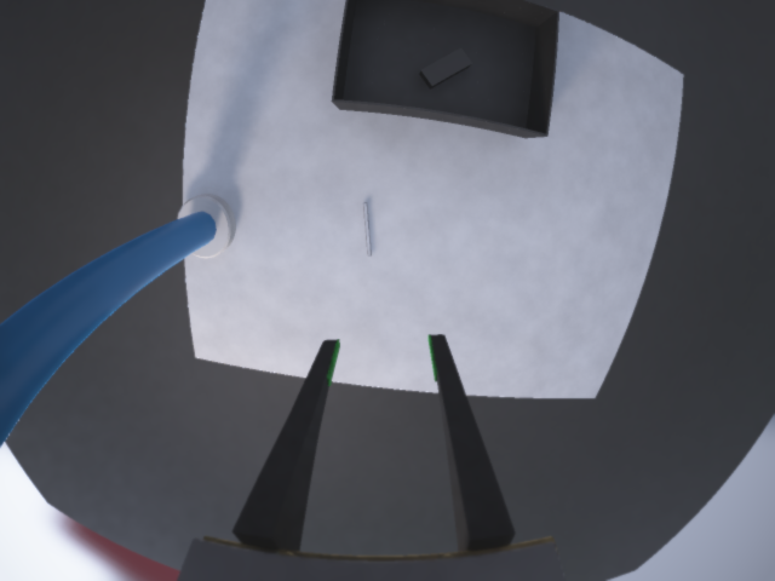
how far left right up down to get on the bin seen at (435, 30)
In inches, please.
right 2.2 and up 9.7
Could you work out how far sideways the hand must move to line up with the driver bit seen at (367, 229), in inches?
left 1.2
how far is the point at (342, 72) off the gripper centerline, left or right, in inches?
left 2.2
I need to know whether the point at (546, 139) is less than 7 inches from the hand's fingertips. Yes or no?
No
